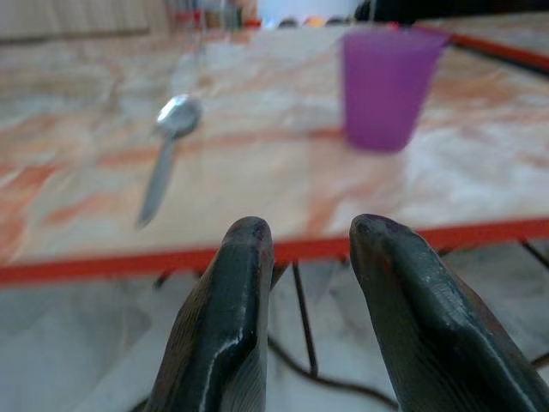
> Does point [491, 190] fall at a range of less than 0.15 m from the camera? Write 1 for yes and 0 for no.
0
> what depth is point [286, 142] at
30.6 cm
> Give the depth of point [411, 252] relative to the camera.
7.1 cm
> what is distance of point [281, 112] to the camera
37.0 cm
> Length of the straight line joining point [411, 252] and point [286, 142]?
24.3 cm
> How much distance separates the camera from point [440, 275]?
6.5 cm
